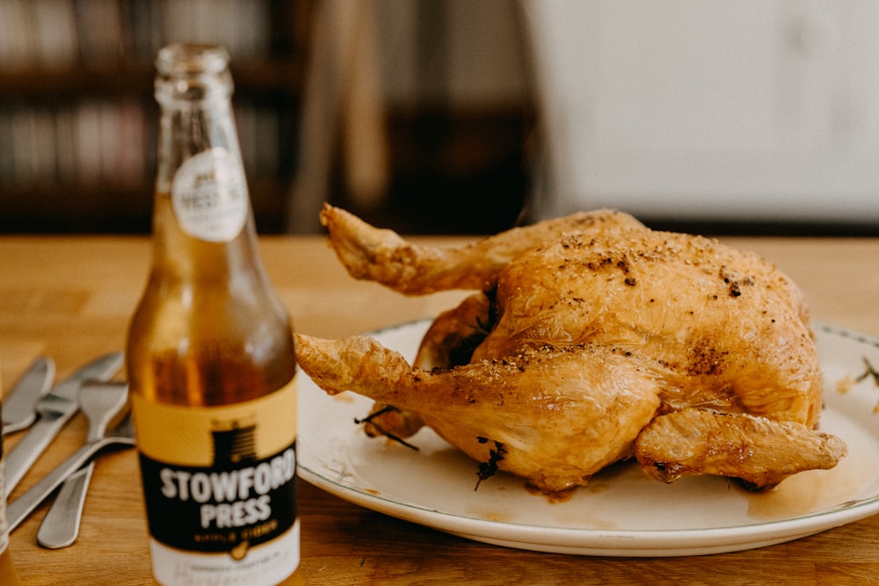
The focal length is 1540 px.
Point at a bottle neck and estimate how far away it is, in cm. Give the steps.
Location: (200, 172)
Opposite edges: (190, 46), (207, 279)
Size in pixels = √((207 - 190)² + (279 - 46)²) = 234 px
True size ≈ 9.4 cm
Distance from the camera = focal length × true size / size in pixels = 1540 × 9.4 / 234 = 61.9 cm
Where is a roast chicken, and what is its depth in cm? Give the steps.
Location: (591, 355)
Opposite edges: (296, 337), (819, 386)
Size in pixels = √((819 - 296)² + (386 - 337)²) = 525 px
True size ≈ 26.3 cm
Distance from the camera = focal length × true size / size in pixels = 1540 × 26.3 / 525 = 77.1 cm
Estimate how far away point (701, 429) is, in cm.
74.5
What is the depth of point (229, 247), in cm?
63.7
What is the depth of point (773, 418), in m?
0.771
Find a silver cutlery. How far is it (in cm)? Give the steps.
Location: (77, 481)
Opposite edges: (51, 548), (112, 383)
Size in pixels = √((112 - 51)² + (548 - 383)²) = 176 px
True size ≈ 9.0 cm
Distance from the camera = focal length × true size / size in pixels = 1540 × 9.0 / 176 = 78.8 cm
